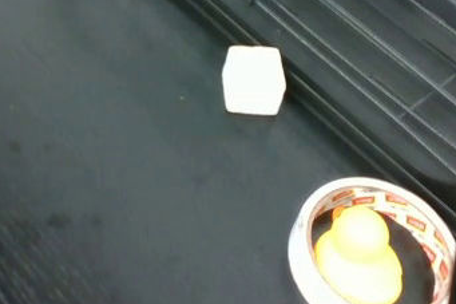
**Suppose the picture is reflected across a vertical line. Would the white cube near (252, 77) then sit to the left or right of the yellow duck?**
right

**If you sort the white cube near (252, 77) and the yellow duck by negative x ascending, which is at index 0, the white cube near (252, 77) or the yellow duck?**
the yellow duck

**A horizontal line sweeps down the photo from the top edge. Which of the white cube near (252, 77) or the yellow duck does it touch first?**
the white cube

